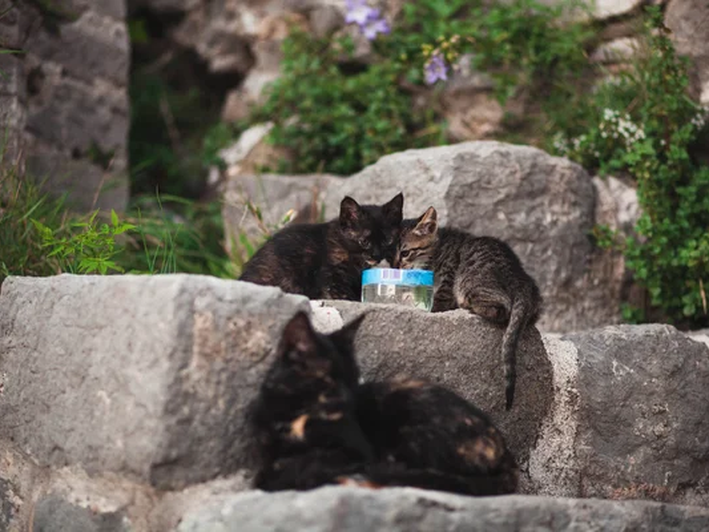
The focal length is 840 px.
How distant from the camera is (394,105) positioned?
5.52m

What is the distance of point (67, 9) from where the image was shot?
5.24m

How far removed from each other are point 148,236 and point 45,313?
2237 millimetres

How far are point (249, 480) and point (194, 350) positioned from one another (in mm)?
411

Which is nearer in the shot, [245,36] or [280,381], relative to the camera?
[280,381]

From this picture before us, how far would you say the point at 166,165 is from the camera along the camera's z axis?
6710mm

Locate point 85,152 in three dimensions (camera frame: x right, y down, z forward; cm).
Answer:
(-174, -74, 542)

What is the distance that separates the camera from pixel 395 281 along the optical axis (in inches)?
123

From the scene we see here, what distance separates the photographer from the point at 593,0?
5.16 meters

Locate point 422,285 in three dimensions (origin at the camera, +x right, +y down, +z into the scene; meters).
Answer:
(0.26, 0.07, 3.18)

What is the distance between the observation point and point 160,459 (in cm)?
224

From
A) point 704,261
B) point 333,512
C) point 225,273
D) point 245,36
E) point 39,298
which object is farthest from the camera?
point 245,36

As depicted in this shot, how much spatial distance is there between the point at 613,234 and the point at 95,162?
3.27 metres

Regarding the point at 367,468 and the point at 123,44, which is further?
the point at 123,44

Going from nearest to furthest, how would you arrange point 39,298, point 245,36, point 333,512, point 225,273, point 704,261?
point 333,512 < point 39,298 < point 704,261 < point 225,273 < point 245,36

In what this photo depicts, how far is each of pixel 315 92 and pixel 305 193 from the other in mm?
904

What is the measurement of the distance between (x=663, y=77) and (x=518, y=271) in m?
1.62

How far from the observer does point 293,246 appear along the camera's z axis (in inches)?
137

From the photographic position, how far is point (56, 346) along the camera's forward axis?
263cm

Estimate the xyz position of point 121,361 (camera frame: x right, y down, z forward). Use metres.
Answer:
(-0.66, 0.27, 2.38)

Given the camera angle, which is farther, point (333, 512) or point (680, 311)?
point (680, 311)

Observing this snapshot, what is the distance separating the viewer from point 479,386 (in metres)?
3.02

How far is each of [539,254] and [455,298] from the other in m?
0.98
